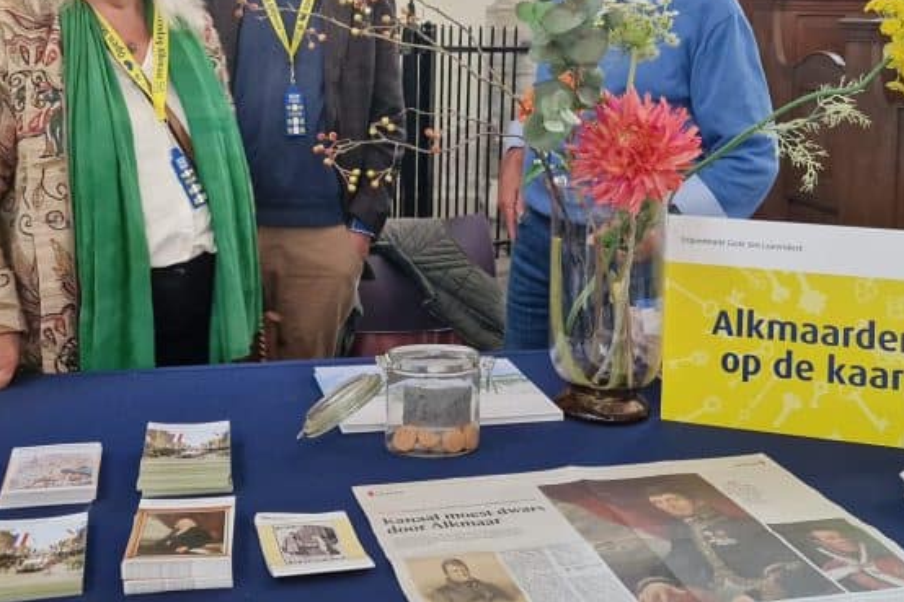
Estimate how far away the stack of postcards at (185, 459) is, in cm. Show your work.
Endpoints: (139, 461), (232, 460)
Physical size ≈ 10.1 cm
Size in pixels = sqrt((232 - 139)^2 + (461 - 460)^2) = 93 px
Focal length ≈ 1140 px
Depth = focal length * physical size / size in pixels = 1140 * 10.1 / 93 = 123.8 cm
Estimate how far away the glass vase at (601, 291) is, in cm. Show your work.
Endpoints: (607, 209), (601, 423)
Physical size ≈ 26.6 cm
Size in pixels = sqrt((607 - 601)^2 + (423 - 209)^2) = 214 px
Depth = focal length * physical size / size in pixels = 1140 * 26.6 / 214 = 141.7 cm
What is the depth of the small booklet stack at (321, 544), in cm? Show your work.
Endpoints: (259, 548), (363, 546)
Physical size ≈ 9.9 cm
Size in pixels = sqrt((363 - 259)^2 + (548 - 546)^2) = 104 px
Depth = focal length * physical size / size in pixels = 1140 * 9.9 / 104 = 108.5 cm
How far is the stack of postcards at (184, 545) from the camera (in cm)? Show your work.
Endpoints: (124, 547), (233, 547)
Physical size ≈ 10.1 cm
Size in pixels = 233 - 124 = 109 px
Depth = focal length * physical size / size in pixels = 1140 * 10.1 / 109 = 105.6 cm
